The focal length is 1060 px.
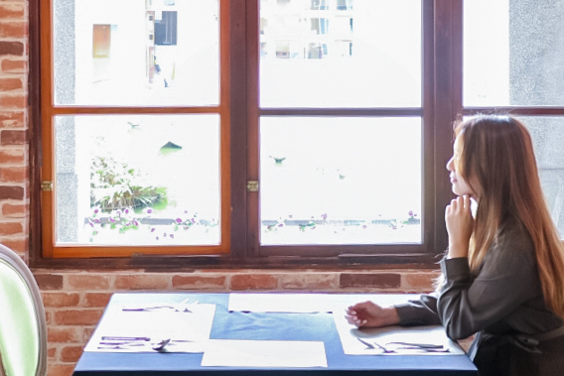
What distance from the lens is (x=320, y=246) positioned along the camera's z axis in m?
3.82

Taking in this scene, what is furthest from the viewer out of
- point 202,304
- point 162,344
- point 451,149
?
point 451,149

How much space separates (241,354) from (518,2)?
1.87 meters

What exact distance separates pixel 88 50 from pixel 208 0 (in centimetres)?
46

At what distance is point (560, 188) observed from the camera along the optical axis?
3860 millimetres

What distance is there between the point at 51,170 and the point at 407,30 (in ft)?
4.46

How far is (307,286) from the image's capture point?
374cm

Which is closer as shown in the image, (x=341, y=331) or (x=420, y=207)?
(x=341, y=331)

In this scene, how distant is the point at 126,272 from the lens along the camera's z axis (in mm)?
3724

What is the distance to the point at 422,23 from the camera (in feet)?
12.4

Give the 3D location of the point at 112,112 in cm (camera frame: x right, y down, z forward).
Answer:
(-60, -27, 377)

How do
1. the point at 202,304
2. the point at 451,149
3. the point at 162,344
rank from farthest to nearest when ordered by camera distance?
1. the point at 451,149
2. the point at 202,304
3. the point at 162,344

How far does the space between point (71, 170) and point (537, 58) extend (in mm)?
1714

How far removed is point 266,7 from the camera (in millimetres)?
3786

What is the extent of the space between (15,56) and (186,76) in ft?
1.93

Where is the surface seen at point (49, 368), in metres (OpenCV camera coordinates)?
(-0.81, 0.63, 3.72)

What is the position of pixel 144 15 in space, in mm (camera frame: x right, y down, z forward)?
(-485, -609, 3771)

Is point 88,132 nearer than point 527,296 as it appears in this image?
No

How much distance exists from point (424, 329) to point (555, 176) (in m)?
1.19

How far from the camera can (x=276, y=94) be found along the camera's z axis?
381 cm

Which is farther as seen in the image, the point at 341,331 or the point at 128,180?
the point at 128,180

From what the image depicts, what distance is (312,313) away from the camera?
10.1ft

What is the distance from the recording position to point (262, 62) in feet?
12.5
